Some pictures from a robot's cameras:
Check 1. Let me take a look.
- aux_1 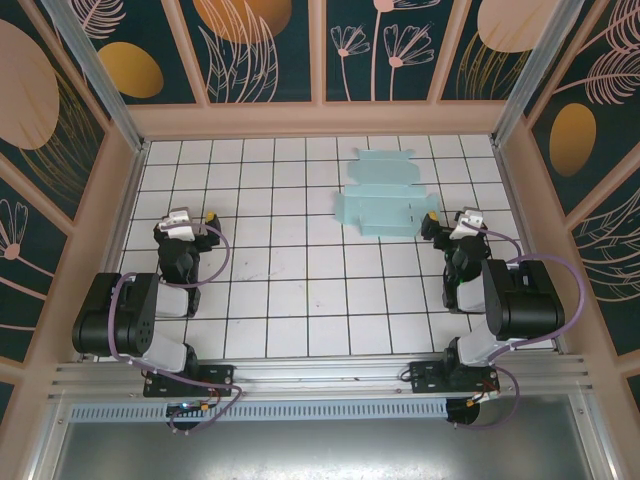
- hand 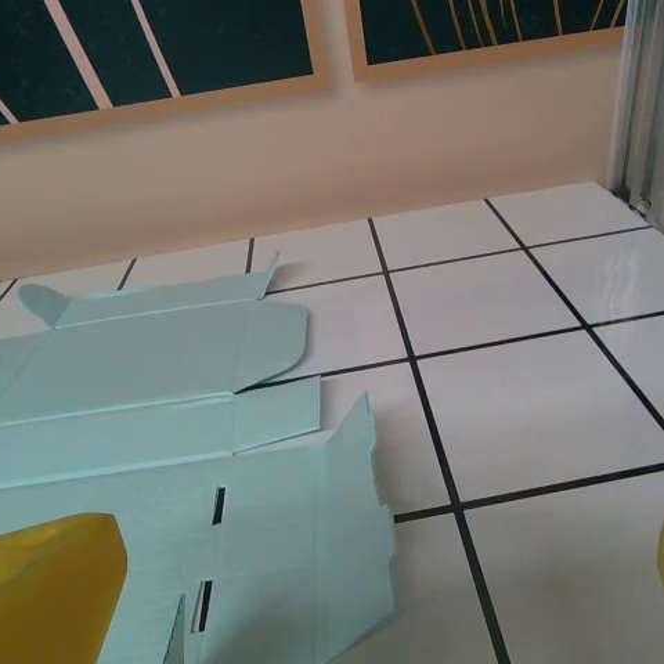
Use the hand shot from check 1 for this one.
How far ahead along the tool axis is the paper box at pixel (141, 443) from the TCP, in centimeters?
15.4
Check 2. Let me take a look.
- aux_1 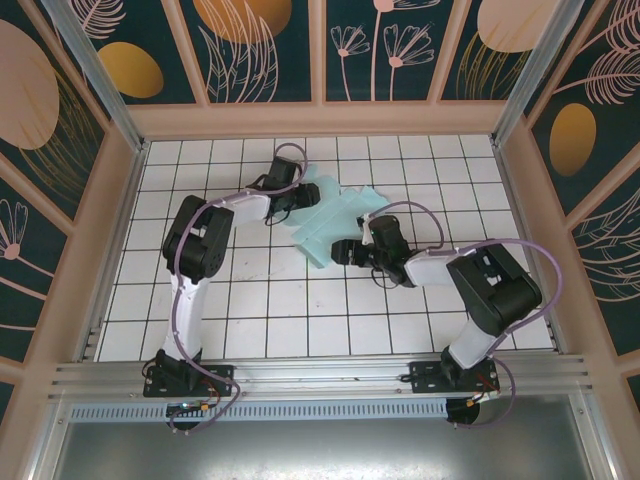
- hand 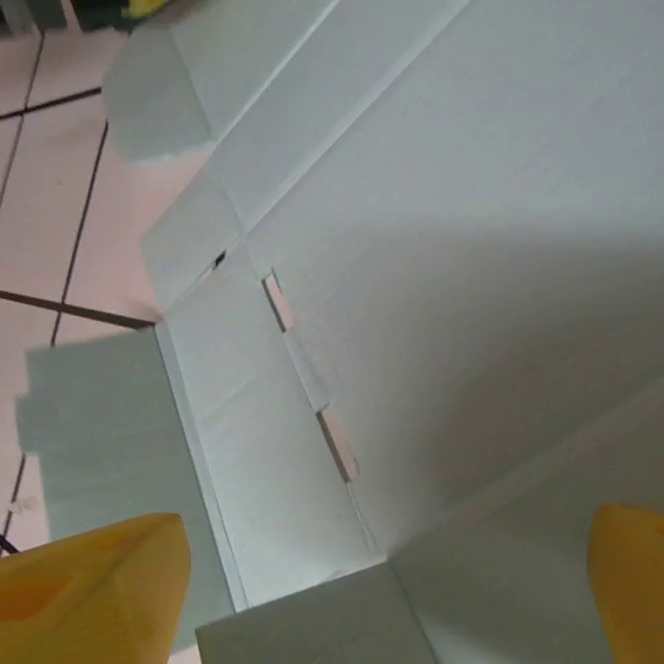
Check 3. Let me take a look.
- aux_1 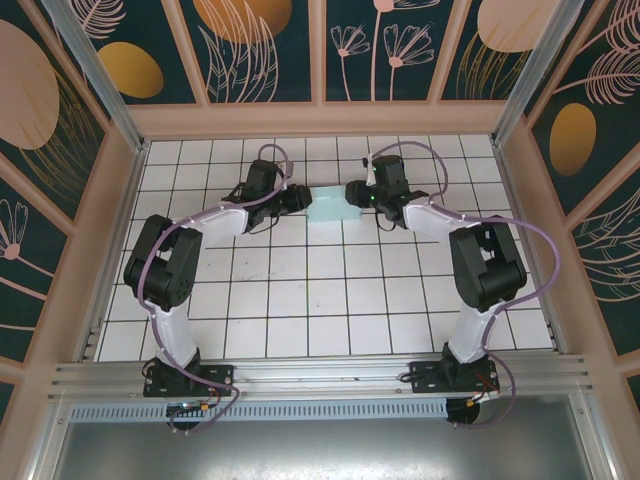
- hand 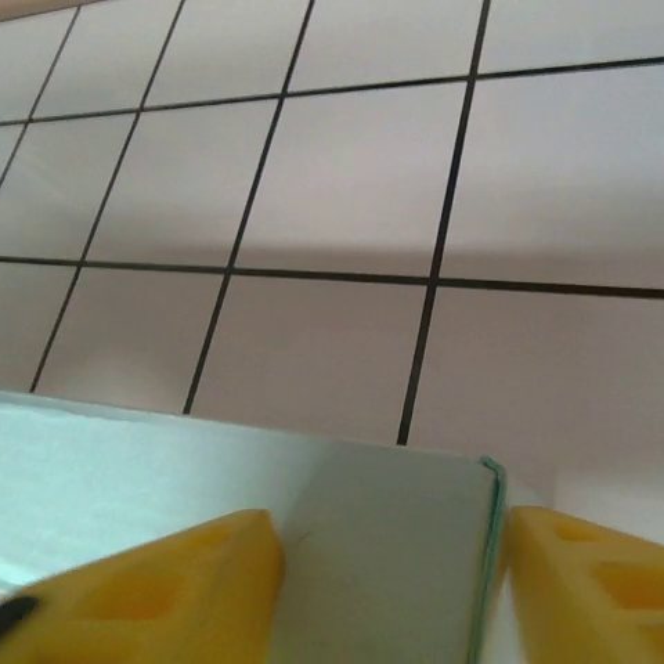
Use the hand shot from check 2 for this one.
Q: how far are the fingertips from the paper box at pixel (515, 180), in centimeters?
7.9
